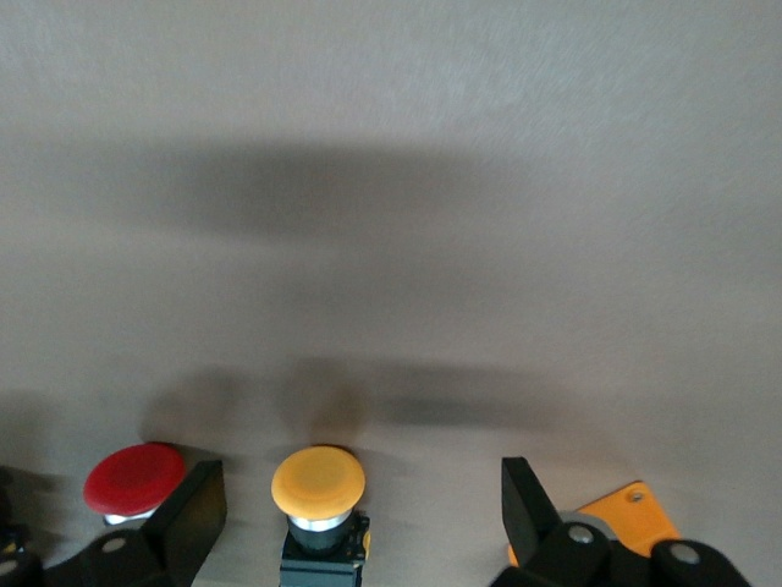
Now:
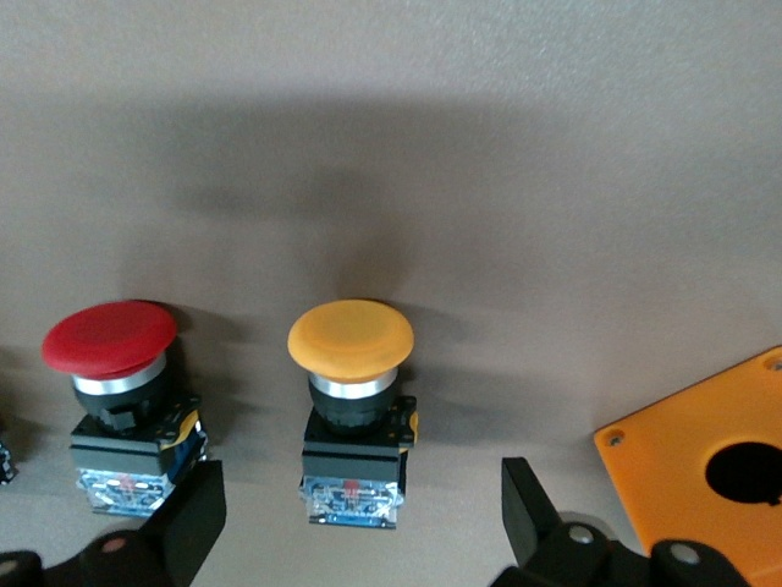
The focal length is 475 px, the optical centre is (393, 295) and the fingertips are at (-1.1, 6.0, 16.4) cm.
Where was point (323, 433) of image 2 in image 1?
[296, 552]
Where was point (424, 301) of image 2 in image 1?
[375, 446]
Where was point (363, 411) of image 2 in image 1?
[326, 539]
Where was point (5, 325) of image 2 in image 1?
[45, 458]
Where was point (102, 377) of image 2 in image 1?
[127, 515]
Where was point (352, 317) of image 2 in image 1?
[319, 465]
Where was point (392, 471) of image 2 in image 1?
[349, 582]
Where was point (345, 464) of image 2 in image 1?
[313, 577]
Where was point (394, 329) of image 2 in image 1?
[350, 478]
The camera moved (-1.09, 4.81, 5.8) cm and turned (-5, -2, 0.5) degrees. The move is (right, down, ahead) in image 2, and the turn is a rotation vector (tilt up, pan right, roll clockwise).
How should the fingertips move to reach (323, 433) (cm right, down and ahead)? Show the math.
Same point in image 1: (296, 552)
Lens distortion: small
Without the rotation = (296, 552) rotated by (5, 2, -0.5) degrees = (319, 500)
Shift in y = 500 - 433 = 67 px
Pixels from centre = 500 - 295 = 205 px
Depth = (focal length · move down - pixels from centre · move ahead) / shift = (475 · 4.81 - 205 · 5.8) / 67 = (2284.75 - 1189) / 67 = 1095.75 / 67 = 16.4 cm
Right of the camera = (x - centre x) · depth / focal length = (323 - 393) · 16.4 / 475 = -2.4 cm
Down from the camera = (y - centre y) · depth / focal length = (433 - 295) · 16.4 / 475 = 4.8 cm
Offset = (right, down, depth) - fingertips = (-2.4, 4.8, 16.4) - (-1.1, 6.0, 16.4) = (-1.3, -1.2, 0.0) cm
Is that point where the fingertips would close? maybe
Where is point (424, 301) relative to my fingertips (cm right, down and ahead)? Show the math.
Same point in image 1: (375, 446)
Lens distortion: small
Without the rotation = (375, 446) rotated by (5, 2, -0.5) degrees = (393, 401)
Shift in y = 401 - 301 = 100 px
Pixels from centre = 401 - 295 = 106 px
Depth = (focal length · move down - pixels from centre · move ahead) / shift = (475 · 4.81 - 106 · 5.8) / 100 = (2284.75 - 614.8) / 100 = 1669.95 / 100 = 16.7 cm
Right of the camera = (x - centre x) · depth / focal length = (424 - 393) · 16.7 / 475 = 1.1 cm
Down from the camera = (y - centre y) · depth / focal length = (301 - 295) · 16.7 / 475 = 0.2 cm
Offset = (right, down, depth) - fingertips = (1.1, 0.2, 16.7) - (-1.1, 6.0, 16.4) = (2.2, -5.8, 0.3) cm
Is that point where the fingertips would close? no
